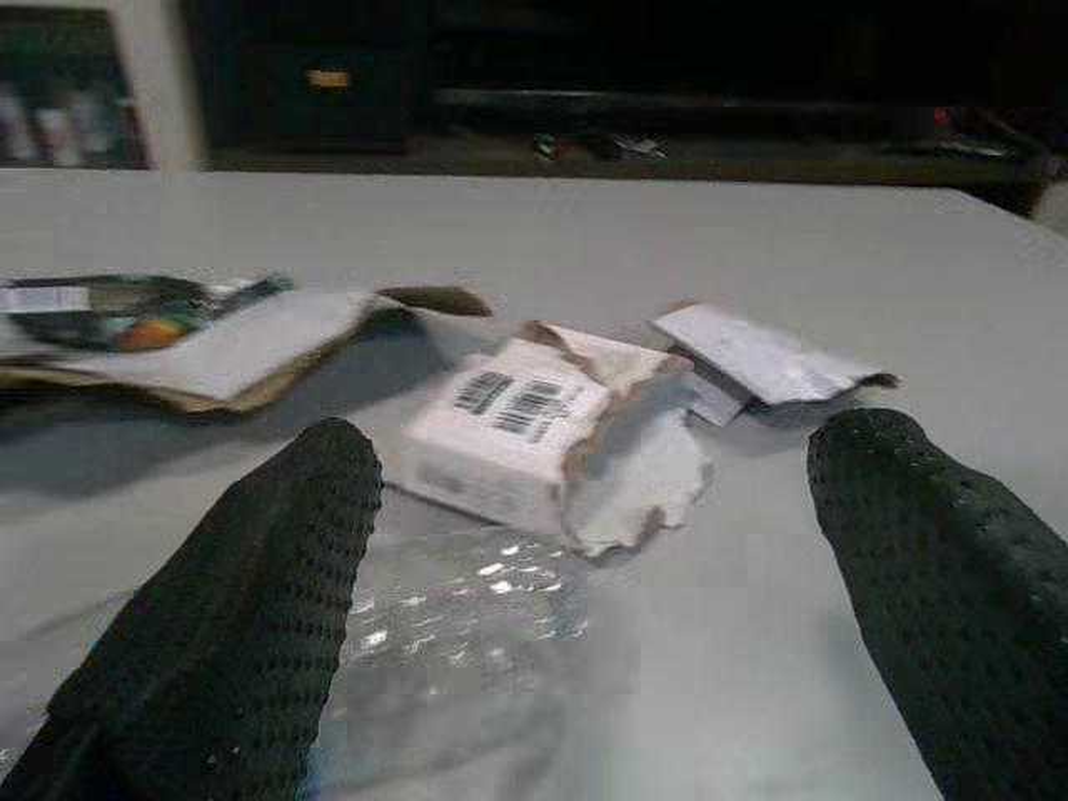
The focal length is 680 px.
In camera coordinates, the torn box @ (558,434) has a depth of 217 mm.
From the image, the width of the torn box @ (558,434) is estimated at 103 mm.
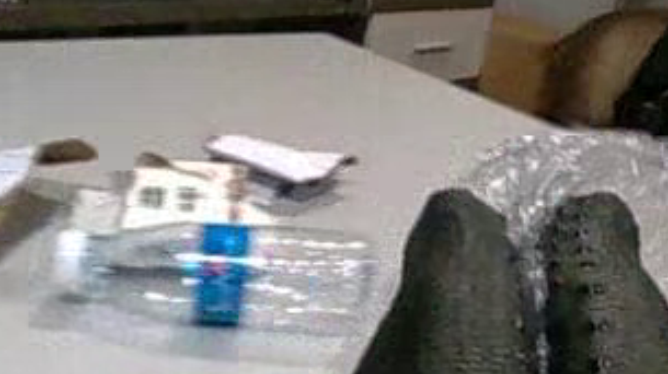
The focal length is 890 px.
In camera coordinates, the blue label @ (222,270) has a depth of 422 mm.
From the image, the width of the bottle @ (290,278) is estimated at 50 mm.
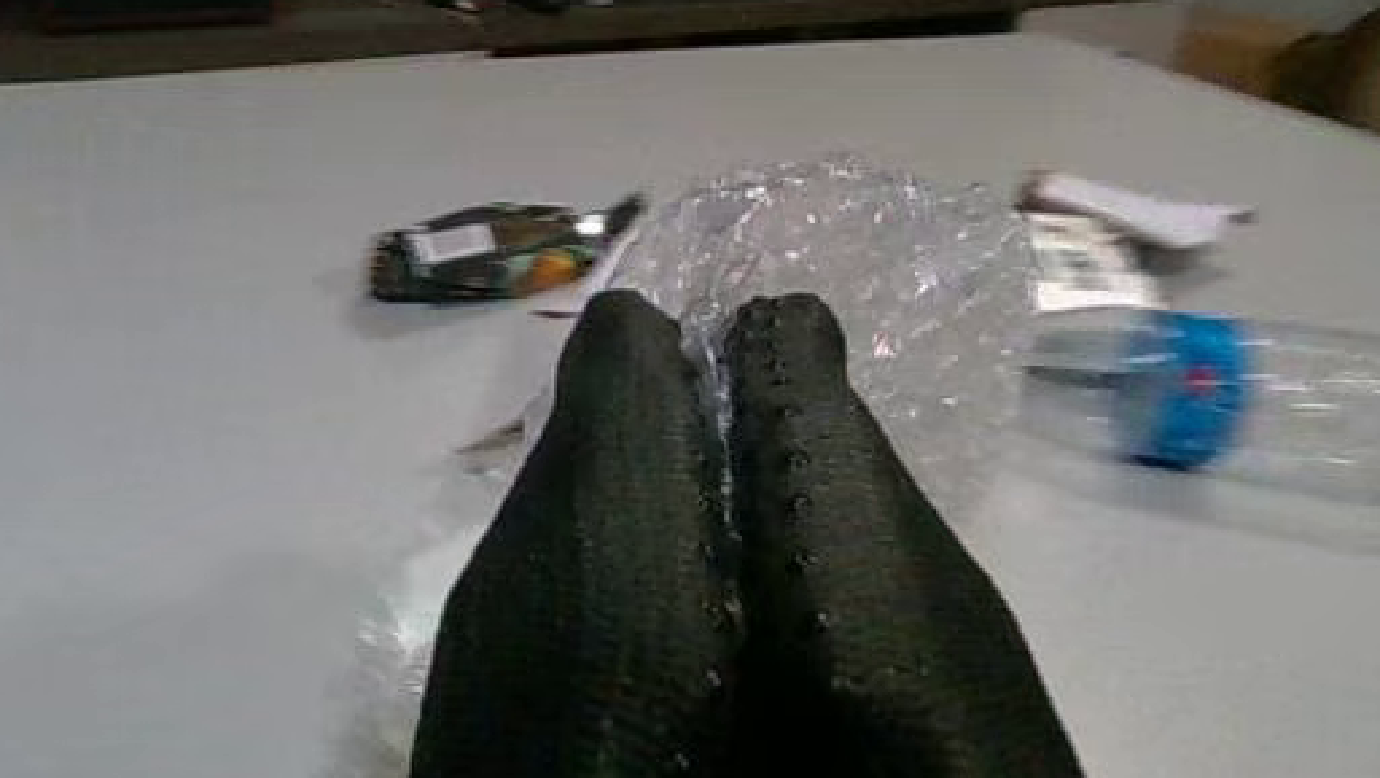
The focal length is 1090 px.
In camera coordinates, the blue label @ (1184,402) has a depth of 337 mm.
